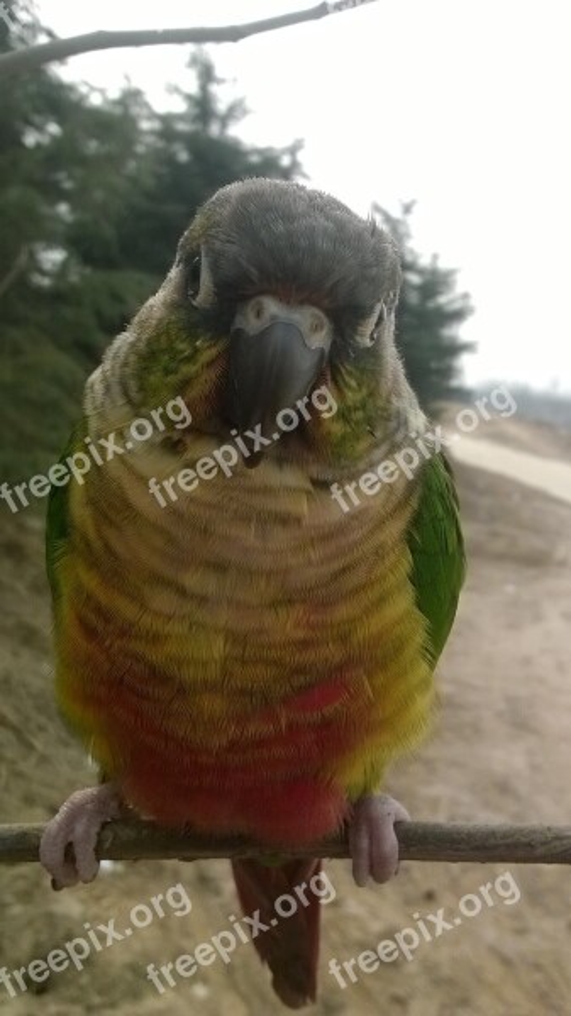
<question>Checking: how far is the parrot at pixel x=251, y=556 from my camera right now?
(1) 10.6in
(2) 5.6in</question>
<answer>(1) 10.6in</answer>
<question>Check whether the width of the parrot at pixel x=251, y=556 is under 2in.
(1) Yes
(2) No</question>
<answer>(2) No</answer>
